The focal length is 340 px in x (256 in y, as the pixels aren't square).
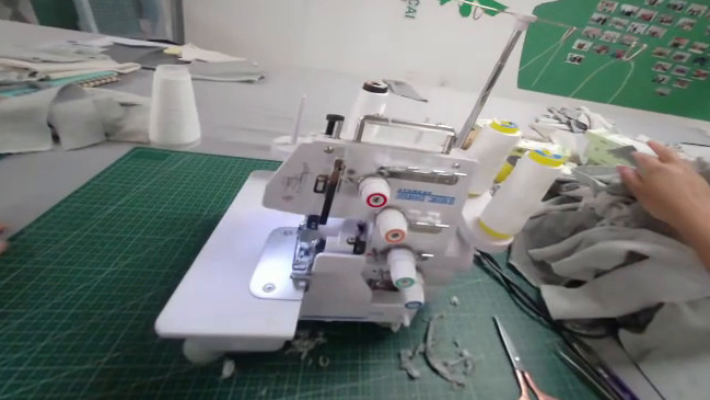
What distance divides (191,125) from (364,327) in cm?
49.1

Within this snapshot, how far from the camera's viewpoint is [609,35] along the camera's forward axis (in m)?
2.597

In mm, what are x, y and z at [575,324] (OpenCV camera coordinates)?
(256, 183, 422)

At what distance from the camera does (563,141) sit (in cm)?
83.1

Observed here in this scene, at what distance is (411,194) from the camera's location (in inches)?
11.29

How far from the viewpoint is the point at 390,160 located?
266mm

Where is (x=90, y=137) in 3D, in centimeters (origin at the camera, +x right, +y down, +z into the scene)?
(-43.2, -14.5, 61.1)

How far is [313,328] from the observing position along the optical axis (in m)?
0.399

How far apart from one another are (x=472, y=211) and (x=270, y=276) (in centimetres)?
19.4

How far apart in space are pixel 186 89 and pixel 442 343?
0.569m

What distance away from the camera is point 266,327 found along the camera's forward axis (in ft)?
0.930

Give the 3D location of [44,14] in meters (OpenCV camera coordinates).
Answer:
(-1.890, -1.483, 2.019)

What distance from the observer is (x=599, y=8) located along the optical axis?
2269mm

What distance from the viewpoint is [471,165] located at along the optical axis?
0.890 ft

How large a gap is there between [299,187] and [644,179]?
1.284ft

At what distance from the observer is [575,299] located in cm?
42.1
